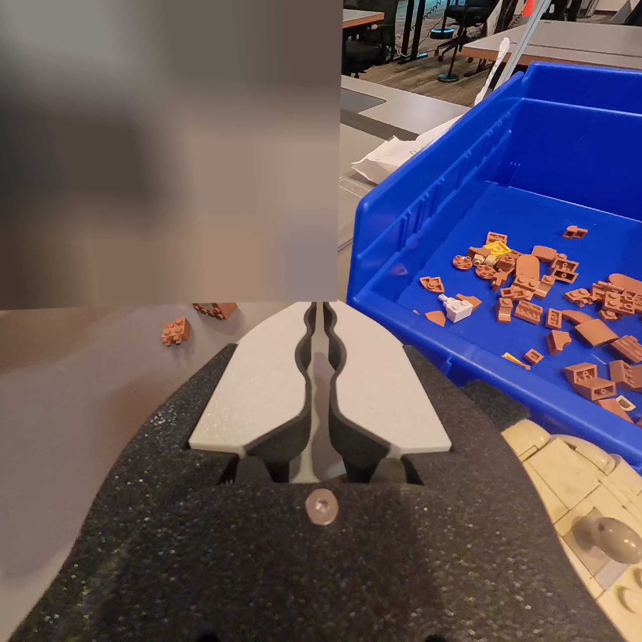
What's the camera-distance offset of the surface at (627,173) beyond the surface at (252,446)? Use inches. 7.2
What's the distance to the surface at (412,68) from the camera position? Use inches. 140.6
the surface at (374,350) or the surface at (153,391) nearer to camera surface at (374,350)
From where this photo was taken, how far away is the surface at (354,455)? Use inches. 2.9
What distance separates the surface at (323,450) from the camera? Use inches. 6.2
How much distance lies between the surface at (374,350) and the surface at (627,173), point to point? Use inches. 13.2
What is the distance between the surface at (252,446) and the surface at (412,68), measured point to point? Use inches. 197.7
